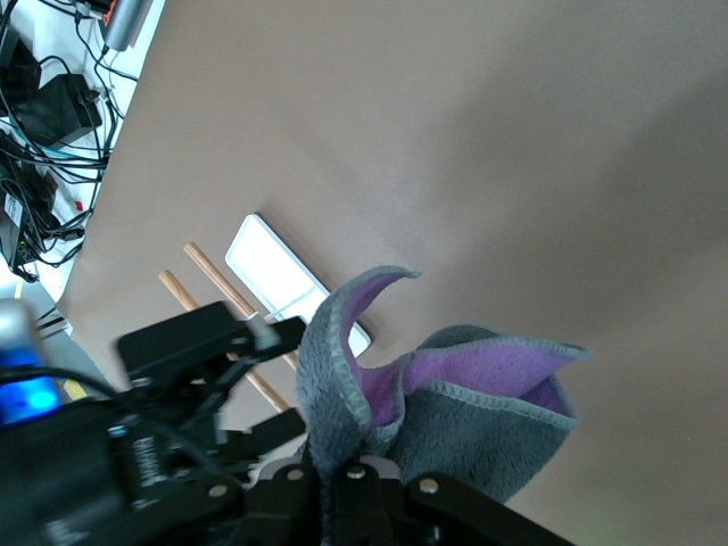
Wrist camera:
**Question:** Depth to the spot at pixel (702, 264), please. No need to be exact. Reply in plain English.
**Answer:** The depth is 0.36m.

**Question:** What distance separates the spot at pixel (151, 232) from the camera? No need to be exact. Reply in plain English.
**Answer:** That's 0.75m.

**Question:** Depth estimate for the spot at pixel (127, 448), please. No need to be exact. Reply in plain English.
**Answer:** Estimated at 0.24m.

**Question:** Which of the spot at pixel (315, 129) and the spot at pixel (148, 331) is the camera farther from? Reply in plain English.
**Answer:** I'd go with the spot at pixel (315, 129).

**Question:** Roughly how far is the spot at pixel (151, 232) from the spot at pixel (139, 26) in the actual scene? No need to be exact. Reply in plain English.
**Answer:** Somewhere around 0.31m.

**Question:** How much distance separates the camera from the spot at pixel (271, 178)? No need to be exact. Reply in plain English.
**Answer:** Roughly 0.57m from the viewpoint.

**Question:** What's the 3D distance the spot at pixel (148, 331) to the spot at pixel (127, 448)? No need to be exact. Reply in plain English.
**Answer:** I get 0.07m.

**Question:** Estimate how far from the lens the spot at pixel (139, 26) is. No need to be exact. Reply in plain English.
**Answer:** It's about 0.59m away.

